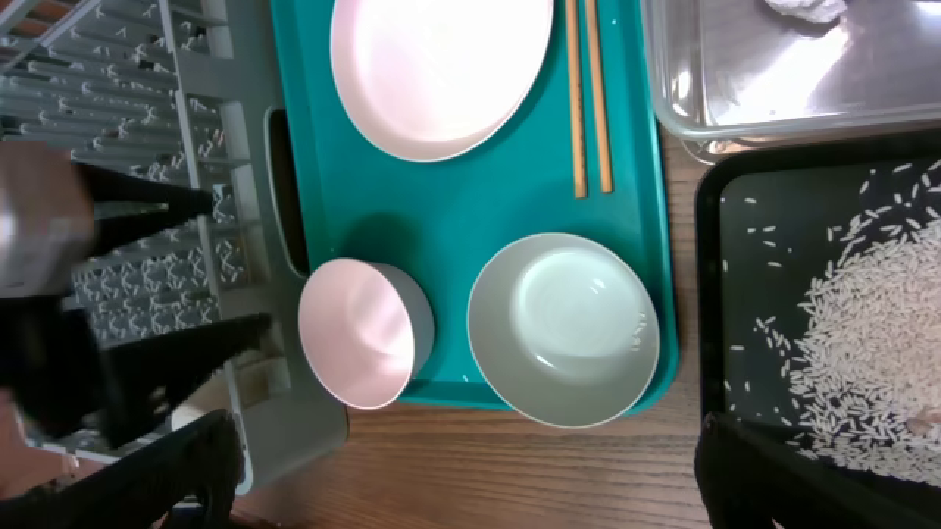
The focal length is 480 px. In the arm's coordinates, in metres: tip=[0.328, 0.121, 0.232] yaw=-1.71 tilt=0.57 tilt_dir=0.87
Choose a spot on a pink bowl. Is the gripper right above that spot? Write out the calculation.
Pink bowl: pixel (363, 315)
Going straight down, the gripper lands at: (635, 285)
Offset right in the image ~ -0.235 m
Offset up in the image ~ -0.057 m
Image right, in the arm's axes = (cos(yaw), sin(yaw)) = (cos(-1.71), sin(-1.71)) = (-0.139, -0.990)
Image up, in the arm's axes = (-sin(yaw), cos(yaw)) = (0.990, -0.139)
Move = offset right * image right + offset up * image up = -0.235 * (-0.139, -0.990) + (-0.057) * (0.990, -0.139) = (-0.024, 0.241) m
Goal = tip + move = (0.328, 0.121) + (-0.024, 0.241) = (0.304, 0.362) m
Distance to move = sqrt((-0.024)**2 + 0.241**2) = 0.242 m
Lined up (within 0.02 m)? 0.242 >= 0.02, so no
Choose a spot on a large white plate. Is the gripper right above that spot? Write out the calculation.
Large white plate: pixel (435, 59)
Going straight down, the gripper lands at: (635, 285)
Offset right in the image ~ -0.158 m
Offset up in the image ~ 0.149 m
Image right, in the arm's axes = (cos(yaw), sin(yaw)) = (cos(-1.71), sin(-1.71)) = (-0.139, -0.990)
Image up, in the arm's axes = (-sin(yaw), cos(yaw)) = (0.990, -0.139)
Move = offset right * image right + offset up * image up = -0.158 * (-0.139, -0.990) + 0.149 * (0.990, -0.139) = (0.169, 0.136) m
Goal = tip + move = (0.328, 0.121) + (0.169, 0.136) = (0.497, 0.257) m
Distance to move = sqrt(0.169**2 + 0.136**2) = 0.217 m
Lined up (within 0.02 m)? 0.217 >= 0.02, so no
